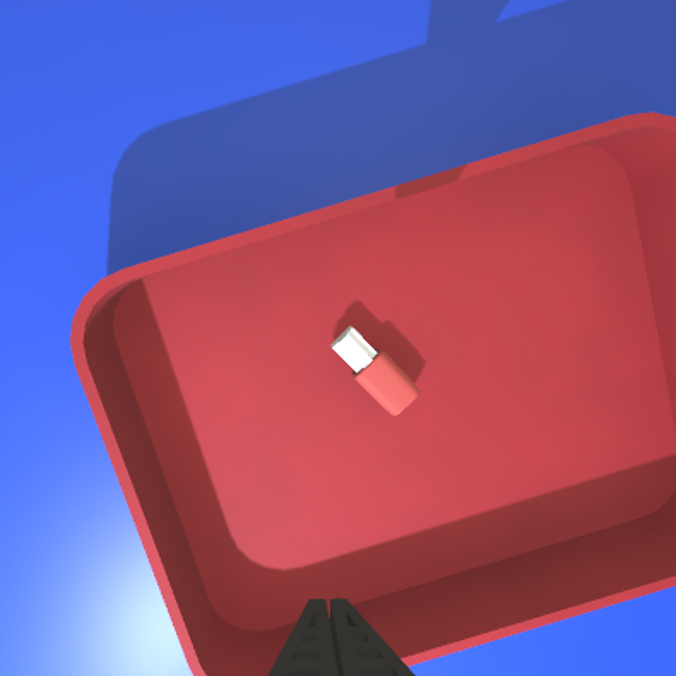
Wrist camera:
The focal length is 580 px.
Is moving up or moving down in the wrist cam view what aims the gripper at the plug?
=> Up
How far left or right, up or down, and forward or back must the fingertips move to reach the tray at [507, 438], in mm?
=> Right 88mm, up 2mm, forward 119mm
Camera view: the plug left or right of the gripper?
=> Right
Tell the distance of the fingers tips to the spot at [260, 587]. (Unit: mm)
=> 135mm
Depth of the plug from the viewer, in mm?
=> 235mm
